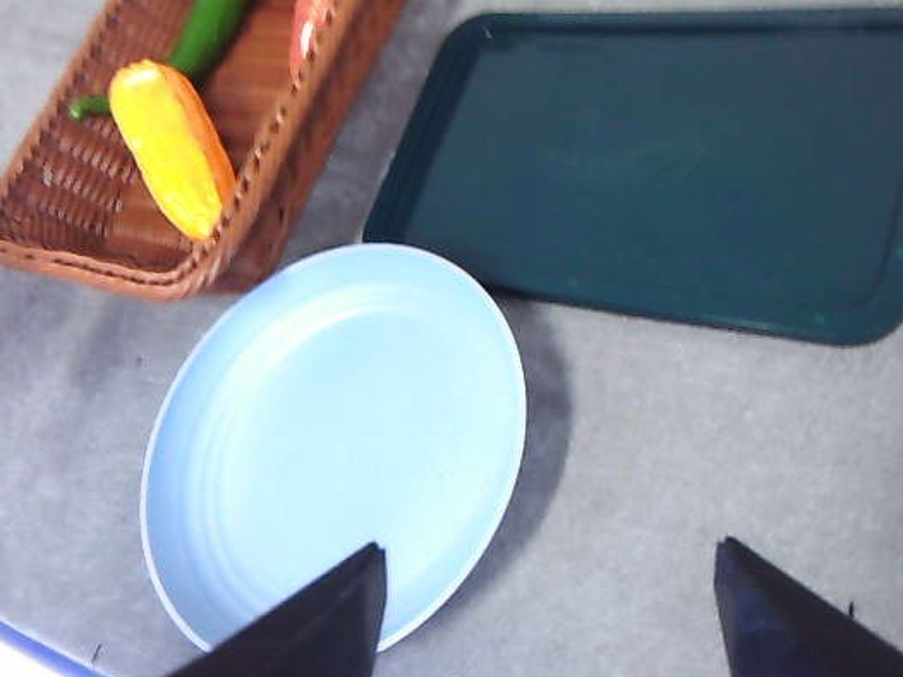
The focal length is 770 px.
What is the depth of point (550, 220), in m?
0.374
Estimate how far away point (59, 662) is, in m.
0.388
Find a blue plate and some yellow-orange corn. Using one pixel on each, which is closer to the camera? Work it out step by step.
Blue plate: pixel (347, 411), depth ≈ 37.9 cm
Yellow-orange corn: pixel (160, 114), depth ≈ 42.5 cm
Depths: 37.9 < 42.5
Closer to the camera: blue plate
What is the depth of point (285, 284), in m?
0.392
